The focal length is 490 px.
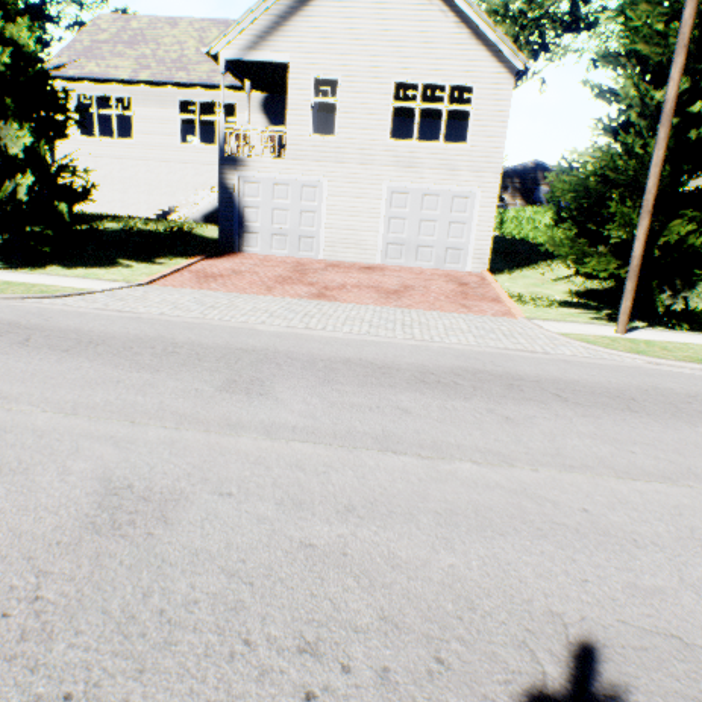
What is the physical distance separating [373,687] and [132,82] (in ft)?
83.9

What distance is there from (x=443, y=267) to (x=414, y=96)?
309 inches

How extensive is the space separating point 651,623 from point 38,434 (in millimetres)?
5193

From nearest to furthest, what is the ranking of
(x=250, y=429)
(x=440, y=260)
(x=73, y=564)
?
(x=73, y=564)
(x=250, y=429)
(x=440, y=260)

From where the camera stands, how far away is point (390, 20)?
626 inches

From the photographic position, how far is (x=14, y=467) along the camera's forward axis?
13.5 ft

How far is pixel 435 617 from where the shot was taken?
9.67 ft

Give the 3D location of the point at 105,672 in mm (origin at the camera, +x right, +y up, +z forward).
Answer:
(-1220, -1590, 2459)

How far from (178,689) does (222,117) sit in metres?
18.4

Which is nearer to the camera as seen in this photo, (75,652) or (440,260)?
(75,652)

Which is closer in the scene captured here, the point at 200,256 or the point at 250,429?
the point at 250,429

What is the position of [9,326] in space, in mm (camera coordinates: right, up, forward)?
(-5762, 430, 8141)

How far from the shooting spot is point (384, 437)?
5.20 m

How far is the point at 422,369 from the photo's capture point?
7.57m

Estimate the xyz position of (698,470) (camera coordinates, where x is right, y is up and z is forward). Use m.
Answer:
(3.53, -1.20, 5.01)

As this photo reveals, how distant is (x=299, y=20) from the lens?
16159 mm

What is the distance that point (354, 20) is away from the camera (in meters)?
16.0

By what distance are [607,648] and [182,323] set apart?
819cm

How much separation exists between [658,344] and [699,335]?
7.35 ft

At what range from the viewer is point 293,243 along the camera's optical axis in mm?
18271

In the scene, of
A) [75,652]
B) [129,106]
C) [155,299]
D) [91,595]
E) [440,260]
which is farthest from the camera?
[129,106]

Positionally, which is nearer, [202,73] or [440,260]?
[440,260]

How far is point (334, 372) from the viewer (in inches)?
281
